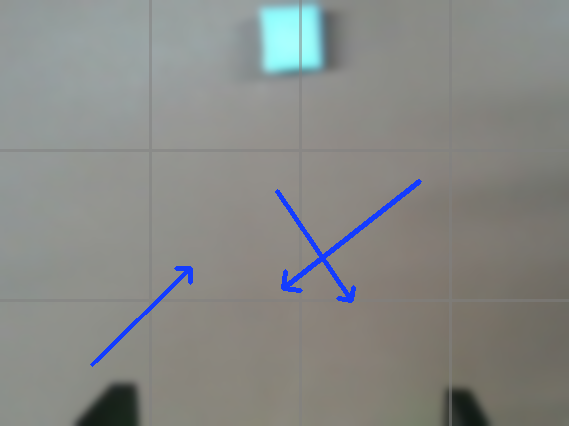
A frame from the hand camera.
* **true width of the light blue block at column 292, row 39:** 63 mm.
